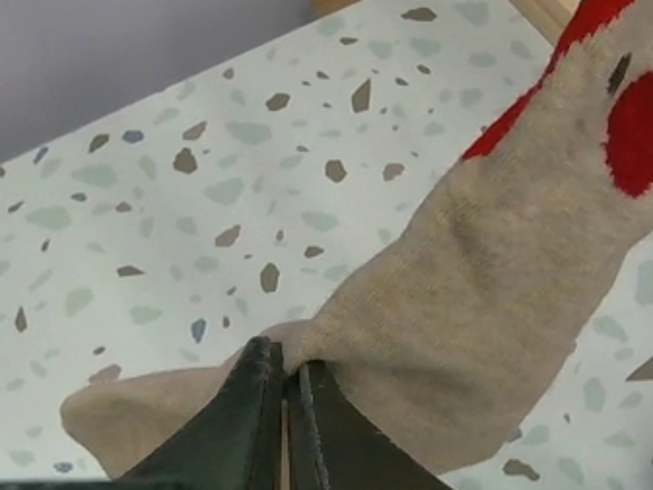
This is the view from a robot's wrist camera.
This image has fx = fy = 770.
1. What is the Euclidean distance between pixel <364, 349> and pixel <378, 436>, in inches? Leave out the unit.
1.3
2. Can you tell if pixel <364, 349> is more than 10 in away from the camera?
no
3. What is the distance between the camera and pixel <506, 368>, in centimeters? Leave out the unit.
13.1
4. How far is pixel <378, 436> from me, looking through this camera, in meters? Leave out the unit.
0.095
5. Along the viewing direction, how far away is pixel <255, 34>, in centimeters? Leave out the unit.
62.9
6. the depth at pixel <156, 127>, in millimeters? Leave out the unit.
561
